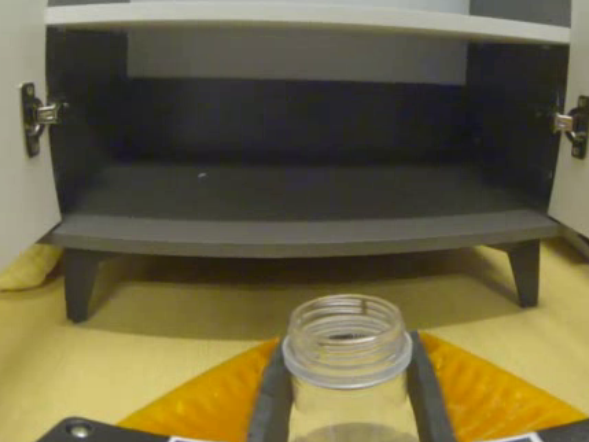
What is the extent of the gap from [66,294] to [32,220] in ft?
0.44

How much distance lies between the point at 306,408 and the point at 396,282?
0.44m

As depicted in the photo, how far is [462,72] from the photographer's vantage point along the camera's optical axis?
58.8 centimetres

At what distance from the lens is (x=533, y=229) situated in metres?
0.39

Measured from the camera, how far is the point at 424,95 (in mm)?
602

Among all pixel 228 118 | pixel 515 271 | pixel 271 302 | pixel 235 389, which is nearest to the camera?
pixel 235 389

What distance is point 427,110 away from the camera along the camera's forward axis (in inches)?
24.17

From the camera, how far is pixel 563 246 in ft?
1.97

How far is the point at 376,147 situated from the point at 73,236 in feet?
1.46

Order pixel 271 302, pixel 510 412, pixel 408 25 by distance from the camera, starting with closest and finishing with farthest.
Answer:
pixel 510 412 < pixel 408 25 < pixel 271 302

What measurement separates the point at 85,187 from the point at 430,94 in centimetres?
49.5

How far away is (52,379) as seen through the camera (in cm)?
35.5

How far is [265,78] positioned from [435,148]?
287 mm

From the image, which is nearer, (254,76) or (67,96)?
(67,96)

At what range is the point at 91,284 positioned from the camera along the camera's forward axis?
0.42 metres

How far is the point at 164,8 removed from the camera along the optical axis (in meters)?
0.28

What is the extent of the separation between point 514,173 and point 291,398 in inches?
17.87

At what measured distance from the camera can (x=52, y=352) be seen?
39.0 centimetres

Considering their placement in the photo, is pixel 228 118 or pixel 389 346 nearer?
pixel 389 346

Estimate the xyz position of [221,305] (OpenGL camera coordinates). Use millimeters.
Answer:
(-85, -114, -502)

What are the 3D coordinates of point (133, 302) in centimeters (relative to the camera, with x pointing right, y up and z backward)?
(-18.8, -11.7, -49.0)

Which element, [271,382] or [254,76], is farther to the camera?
[254,76]

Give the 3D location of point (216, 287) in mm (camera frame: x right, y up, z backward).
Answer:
(-96, -95, -531)
